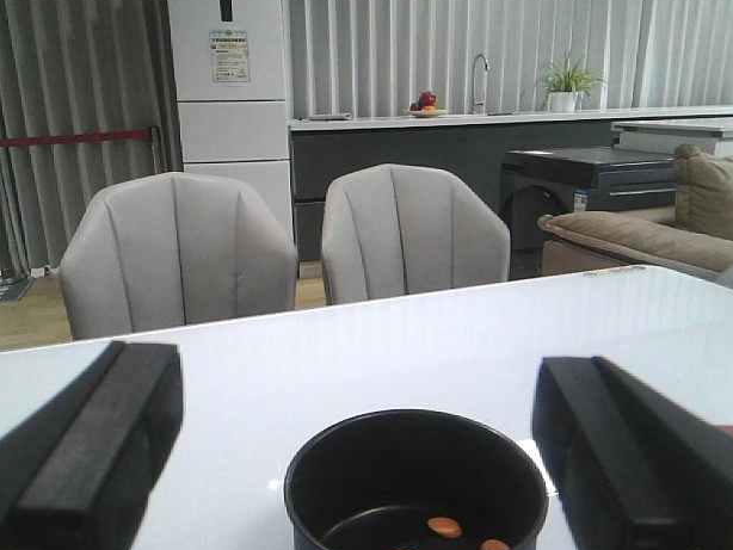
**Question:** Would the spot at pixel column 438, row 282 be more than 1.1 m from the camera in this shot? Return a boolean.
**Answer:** True

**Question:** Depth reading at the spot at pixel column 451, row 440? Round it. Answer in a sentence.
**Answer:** The spot at pixel column 451, row 440 sits 0.4 m from the camera.

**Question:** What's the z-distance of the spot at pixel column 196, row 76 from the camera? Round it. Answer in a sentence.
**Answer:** Measured from the camera, the spot at pixel column 196, row 76 is 3.0 m away.

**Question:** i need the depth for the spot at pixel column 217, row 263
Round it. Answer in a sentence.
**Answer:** The z-distance from the camera to the spot at pixel column 217, row 263 is 1.3 m.

